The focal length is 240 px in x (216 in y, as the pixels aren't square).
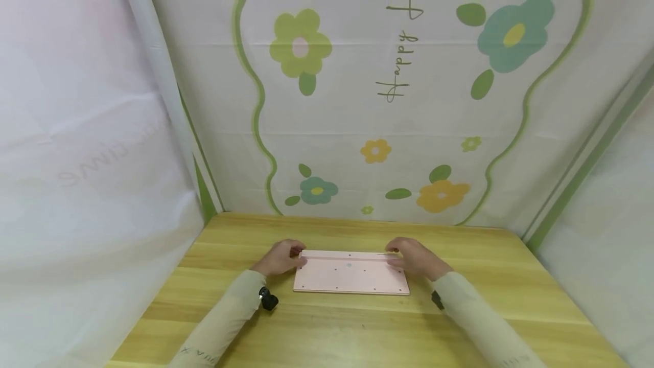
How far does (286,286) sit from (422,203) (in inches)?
19.13

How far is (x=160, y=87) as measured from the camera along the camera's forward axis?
20.81 inches

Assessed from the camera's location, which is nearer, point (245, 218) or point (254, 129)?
point (254, 129)

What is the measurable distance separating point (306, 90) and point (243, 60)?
148 mm

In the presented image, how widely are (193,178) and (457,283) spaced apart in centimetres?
67.8

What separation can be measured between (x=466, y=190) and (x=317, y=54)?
1.909ft

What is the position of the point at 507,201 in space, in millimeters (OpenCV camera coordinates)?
(551, 60, 725)

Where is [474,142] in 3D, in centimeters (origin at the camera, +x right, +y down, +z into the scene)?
(37.3, -11.7, 60.2)

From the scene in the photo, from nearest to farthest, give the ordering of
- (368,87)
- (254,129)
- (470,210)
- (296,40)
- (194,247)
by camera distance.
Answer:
1. (296,40)
2. (368,87)
3. (254,129)
4. (194,247)
5. (470,210)

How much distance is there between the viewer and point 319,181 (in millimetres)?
716

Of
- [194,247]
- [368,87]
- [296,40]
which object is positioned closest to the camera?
[296,40]

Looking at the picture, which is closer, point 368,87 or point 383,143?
point 368,87

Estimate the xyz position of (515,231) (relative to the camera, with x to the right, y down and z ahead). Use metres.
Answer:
(0.615, 0.170, 0.777)

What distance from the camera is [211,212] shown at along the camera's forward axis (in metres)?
0.796

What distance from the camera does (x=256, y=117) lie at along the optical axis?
59.7 centimetres

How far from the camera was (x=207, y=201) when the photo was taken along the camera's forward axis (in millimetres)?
758

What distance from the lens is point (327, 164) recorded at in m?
0.679

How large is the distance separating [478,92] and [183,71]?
66.7 centimetres

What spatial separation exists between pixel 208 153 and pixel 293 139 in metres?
0.262

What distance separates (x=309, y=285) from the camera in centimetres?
58.6

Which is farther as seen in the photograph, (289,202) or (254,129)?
(289,202)

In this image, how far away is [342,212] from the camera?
0.802 m

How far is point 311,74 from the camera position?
0.525 meters
